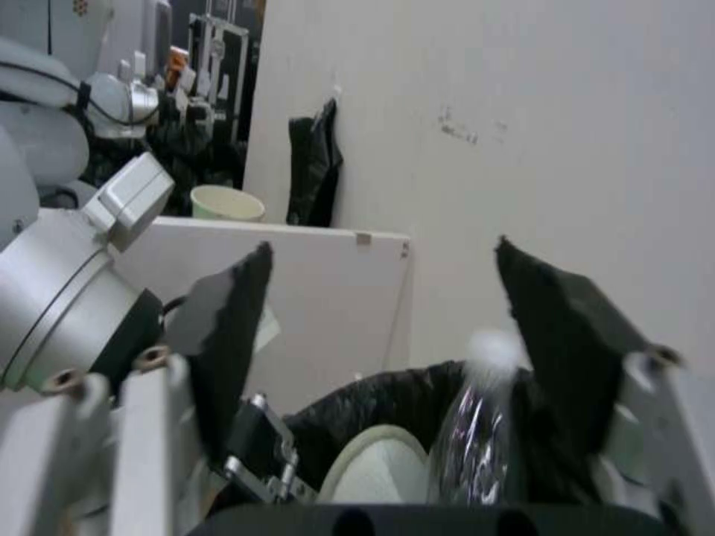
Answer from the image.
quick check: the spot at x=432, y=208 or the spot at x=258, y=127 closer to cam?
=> the spot at x=432, y=208
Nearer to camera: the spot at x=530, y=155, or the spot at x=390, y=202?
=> the spot at x=530, y=155
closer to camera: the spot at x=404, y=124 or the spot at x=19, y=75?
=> the spot at x=19, y=75
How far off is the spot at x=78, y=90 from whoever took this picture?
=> 740 mm
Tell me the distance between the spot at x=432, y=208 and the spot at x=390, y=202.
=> 163 mm
